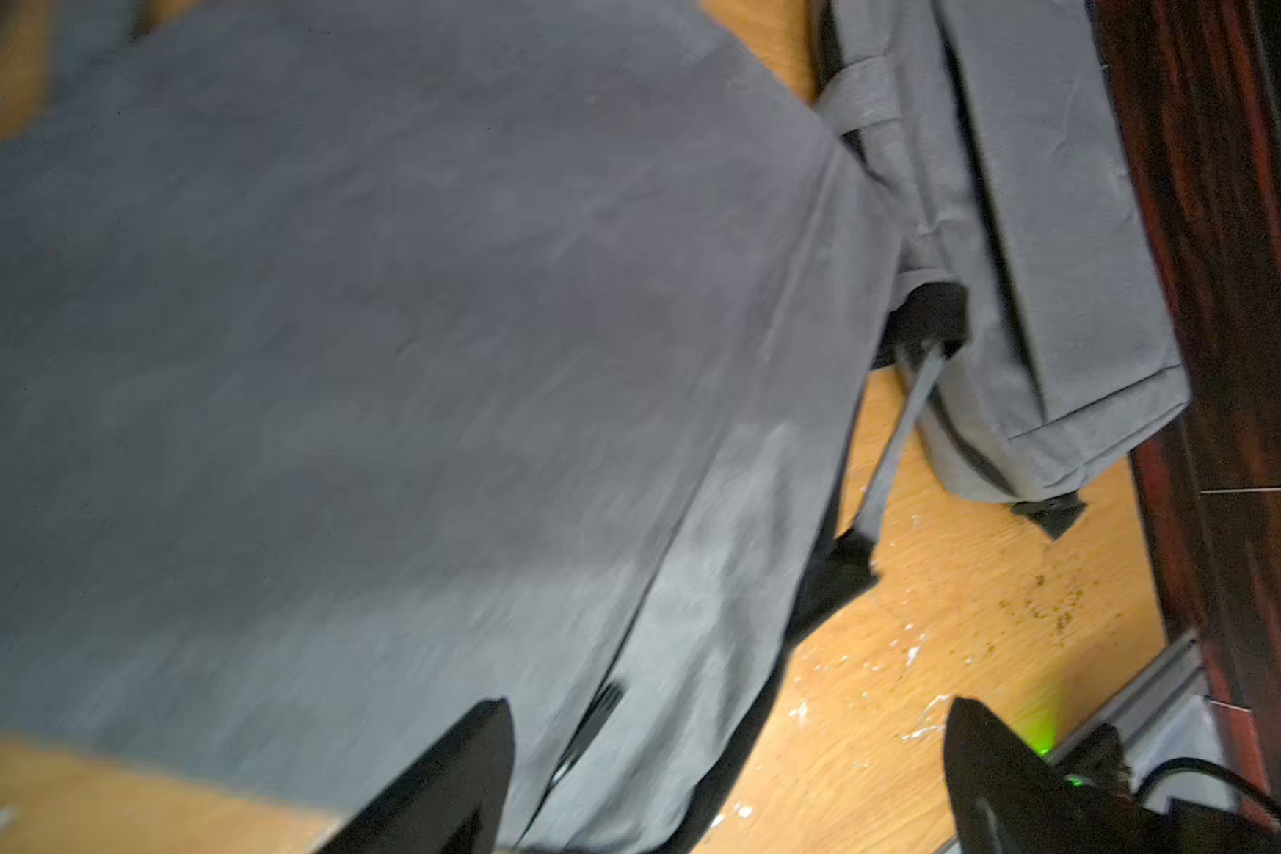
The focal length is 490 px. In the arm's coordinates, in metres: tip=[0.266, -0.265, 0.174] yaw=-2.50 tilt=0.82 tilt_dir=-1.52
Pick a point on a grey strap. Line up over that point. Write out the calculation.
Grey strap: at (939, 362)
Spot straight below the gripper: (562, 629)
Gap right in the picture: about 0.202 m
Gap up in the picture: about 0.124 m
Picture right, in the arm's axes = (cos(yaw), sin(yaw)) = (cos(-2.50), sin(-2.50)) = (-0.801, -0.598)
Picture up, in the arm's axes = (-sin(yaw), cos(yaw)) = (0.598, -0.801)
Move = gap right * picture right + gap up * picture up = 0.202 * (-0.801, -0.598) + 0.124 * (0.598, -0.801) = (-0.088, -0.220) m
Goal = tip + move = (0.266, -0.265) + (-0.088, -0.220) = (0.178, -0.485) m
Length of the move = sqrt((-0.088)^2 + (-0.220)^2) = 0.237 m
Lined up already (within 0.02 m)? 0.237 >= 0.02, so no
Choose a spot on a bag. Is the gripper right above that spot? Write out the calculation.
Bag: at (963, 96)
Spot straight below the gripper: (562, 629)
Gap right in the picture: about 0.249 m
Gap up in the picture: about 0.310 m
Picture right, in the arm's axes = (cos(yaw), sin(yaw)) = (cos(-2.50), sin(-2.50)) = (-0.801, -0.598)
Picture up, in the arm's axes = (-sin(yaw), cos(yaw)) = (0.598, -0.801)
Move = gap right * picture right + gap up * picture up = 0.249 * (-0.801, -0.598) + 0.310 * (0.598, -0.801) = (-0.014, -0.397) m
Goal = tip + move = (0.266, -0.265) + (-0.014, -0.397) = (0.252, -0.662) m
Length of the move = sqrt((-0.014)^2 + (-0.397)^2) = 0.397 m
Lined up (within 0.02 m)? 0.397 >= 0.02, so no
